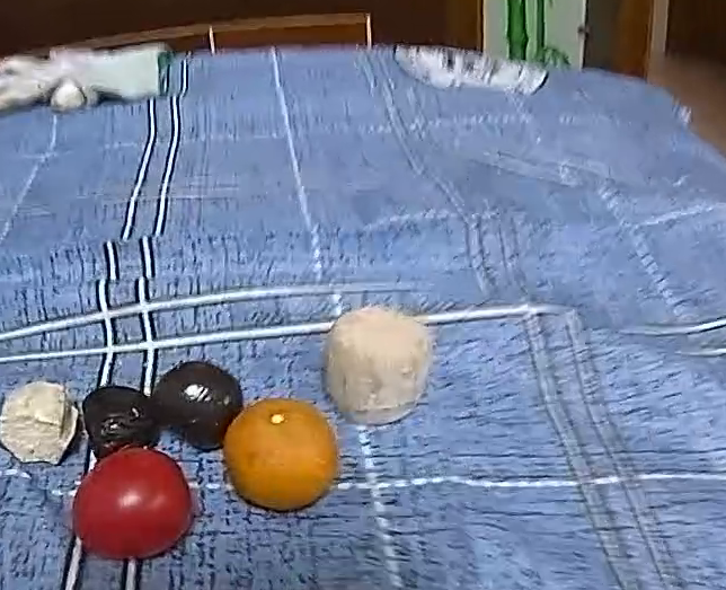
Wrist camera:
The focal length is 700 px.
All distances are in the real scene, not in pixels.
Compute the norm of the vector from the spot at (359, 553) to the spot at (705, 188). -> 335 millimetres
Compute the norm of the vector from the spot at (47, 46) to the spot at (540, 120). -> 647 millimetres
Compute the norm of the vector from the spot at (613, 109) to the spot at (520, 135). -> 119 millimetres
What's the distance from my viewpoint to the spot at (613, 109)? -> 489 millimetres
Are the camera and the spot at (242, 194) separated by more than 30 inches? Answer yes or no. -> no
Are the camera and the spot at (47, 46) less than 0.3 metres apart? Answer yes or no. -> no
